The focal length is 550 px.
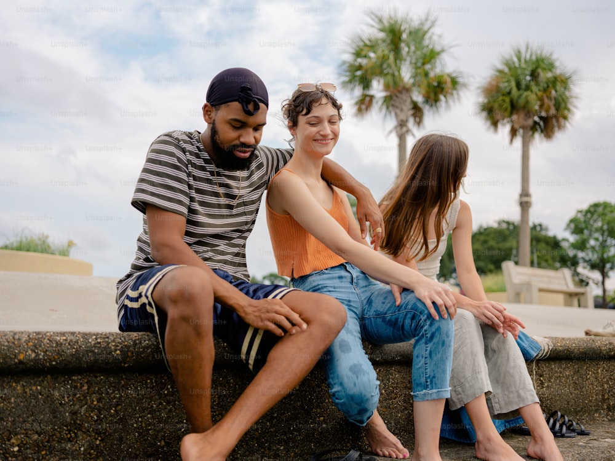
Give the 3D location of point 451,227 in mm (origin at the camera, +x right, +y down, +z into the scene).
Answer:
(724, -14, 2740)

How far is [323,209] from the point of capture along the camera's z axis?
222cm

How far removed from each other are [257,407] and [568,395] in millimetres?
2143

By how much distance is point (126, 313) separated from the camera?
194 cm

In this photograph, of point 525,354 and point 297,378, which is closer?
point 297,378

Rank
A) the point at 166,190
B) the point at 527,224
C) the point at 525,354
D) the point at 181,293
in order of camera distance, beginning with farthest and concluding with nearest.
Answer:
the point at 527,224, the point at 525,354, the point at 166,190, the point at 181,293

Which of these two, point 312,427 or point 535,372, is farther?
point 535,372

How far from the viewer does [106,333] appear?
187 centimetres

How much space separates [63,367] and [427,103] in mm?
14420

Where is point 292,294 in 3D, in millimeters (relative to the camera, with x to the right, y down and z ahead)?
(-53, 224, 1919)

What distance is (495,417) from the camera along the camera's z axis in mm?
2621

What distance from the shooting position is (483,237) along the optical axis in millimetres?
36250

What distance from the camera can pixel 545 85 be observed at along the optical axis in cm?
1764

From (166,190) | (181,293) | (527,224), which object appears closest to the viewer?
(181,293)

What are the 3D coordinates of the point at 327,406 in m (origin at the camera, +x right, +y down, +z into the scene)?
(0.08, 0.71, 2.20)

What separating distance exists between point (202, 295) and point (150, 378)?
19.6 inches

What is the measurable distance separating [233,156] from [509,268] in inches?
430

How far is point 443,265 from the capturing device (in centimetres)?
3325

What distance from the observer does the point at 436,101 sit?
14.9 m

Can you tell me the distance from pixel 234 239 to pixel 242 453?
2.69 ft

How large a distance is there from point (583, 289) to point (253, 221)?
1221 centimetres

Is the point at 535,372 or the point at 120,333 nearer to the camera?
the point at 120,333

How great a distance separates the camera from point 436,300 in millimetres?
1984
